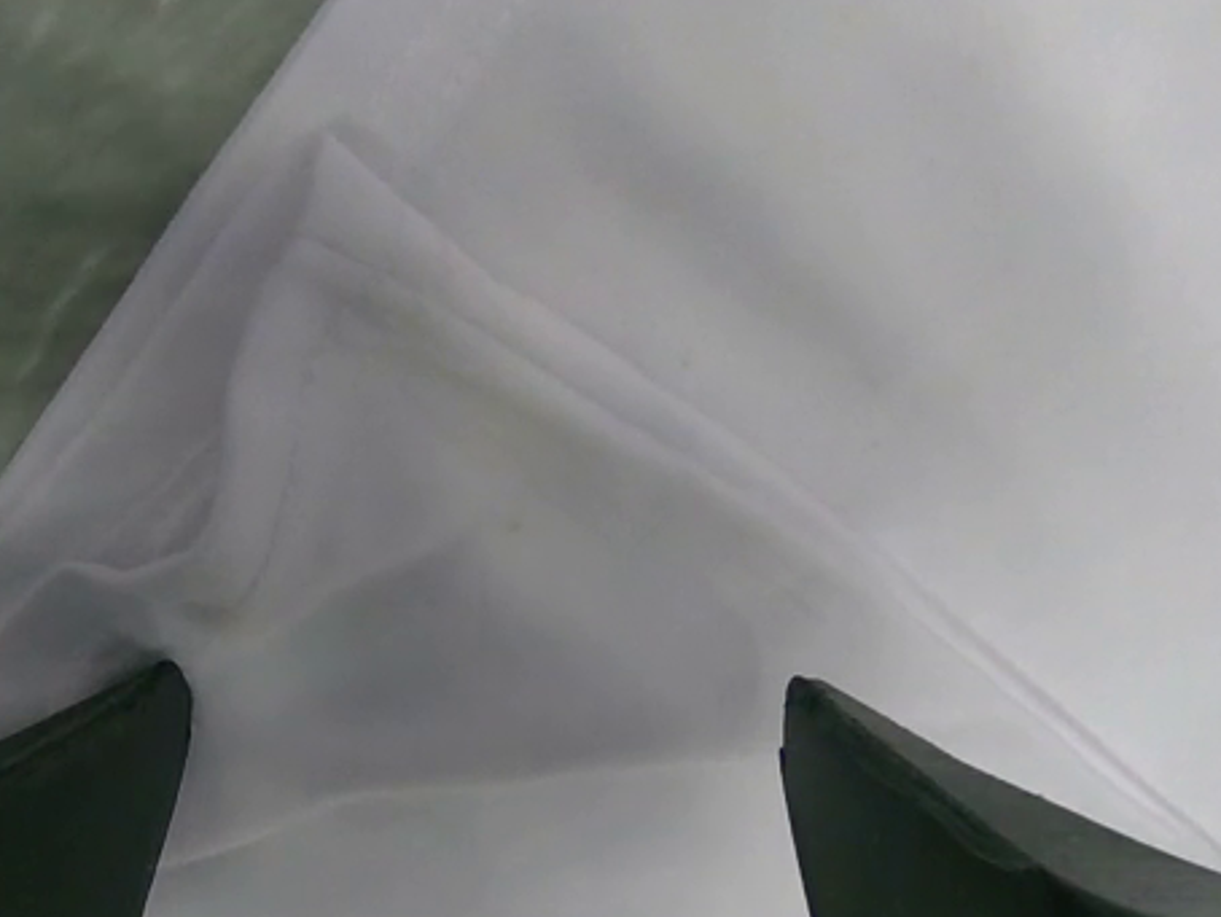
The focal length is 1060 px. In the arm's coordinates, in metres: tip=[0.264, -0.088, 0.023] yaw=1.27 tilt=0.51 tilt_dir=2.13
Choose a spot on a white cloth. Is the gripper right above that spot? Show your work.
White cloth: pixel (751, 302)
Going straight down, the gripper lands at: (444, 638)
Gap right in the picture ~ 0.047 m
Gap up in the picture ~ 0.049 m
Picture right, in the arm's axes = (cos(yaw), sin(yaw)) = (cos(1.27), sin(1.27)) = (0.296, 0.955)
Picture up, in the arm's axes = (-sin(yaw), cos(yaw)) = (-0.955, 0.296)
Move = gap right * picture right + gap up * picture up = 0.047 * (0.296, 0.955) + 0.049 * (-0.955, 0.296) = (-0.033, 0.059) m
New position = tip + move = (0.264, -0.088) + (-0.033, 0.059) = (0.231, -0.029) m
Distance to move = sqrt((-0.033)**2 + 0.059**2) = 0.068 m
Lined up (within 0.02 m)? 0.068 >= 0.02, so no
